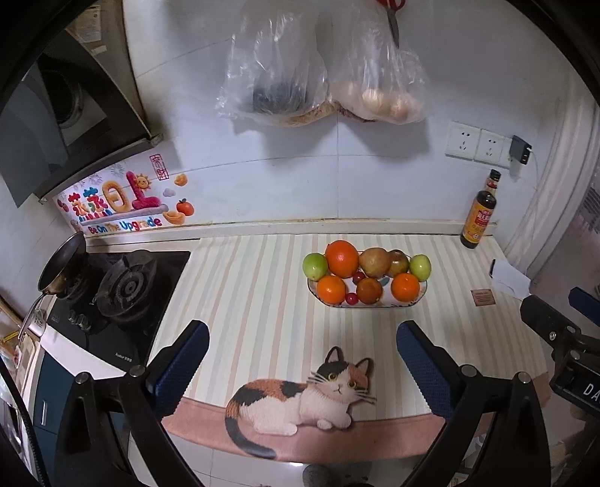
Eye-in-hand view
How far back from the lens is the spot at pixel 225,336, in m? 0.460 metres
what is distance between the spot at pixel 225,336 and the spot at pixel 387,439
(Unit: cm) 38.9 centimetres
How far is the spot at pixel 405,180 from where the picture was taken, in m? 0.511 metres
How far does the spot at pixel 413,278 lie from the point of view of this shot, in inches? 17.7 inches
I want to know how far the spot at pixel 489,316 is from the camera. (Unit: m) 0.409 metres
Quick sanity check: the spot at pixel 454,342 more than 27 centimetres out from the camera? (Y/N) Y
